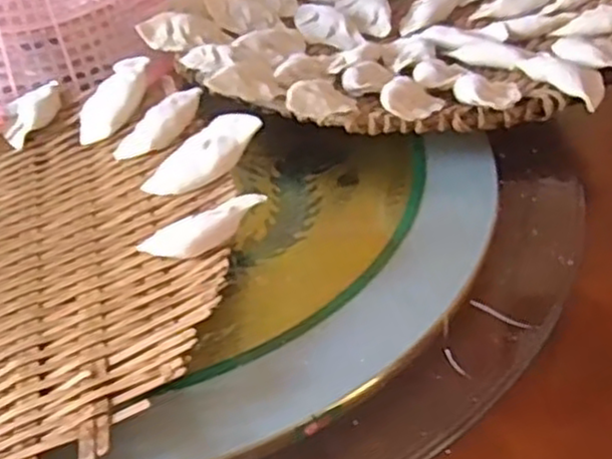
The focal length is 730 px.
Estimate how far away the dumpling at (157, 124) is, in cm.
50.3
